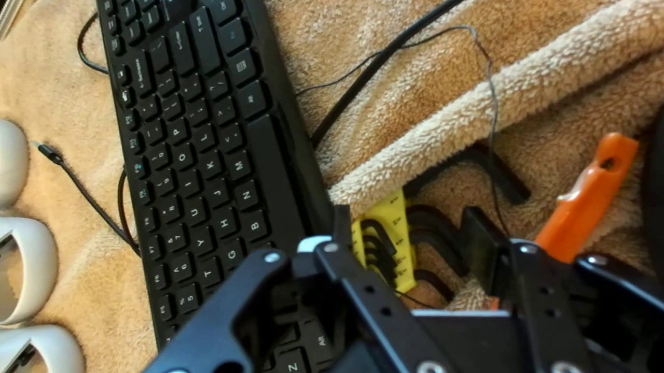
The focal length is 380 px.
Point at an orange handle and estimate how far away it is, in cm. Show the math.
Pixel: (584, 203)
Opposite edges: (573, 186), (607, 208)
Apparent size = sqrt((607 - 573)^2 + (208 - 186)^2) = 40 px
Actual size: about 1.6 cm
Depth = focal length * actual size / apparent size = 380 * 1.6 / 40 = 15.2 cm
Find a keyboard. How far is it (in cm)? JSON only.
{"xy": [229, 196], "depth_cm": 22.3}
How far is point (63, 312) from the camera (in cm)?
32.9
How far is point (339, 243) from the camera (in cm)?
12.7
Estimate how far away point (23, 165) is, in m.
0.37
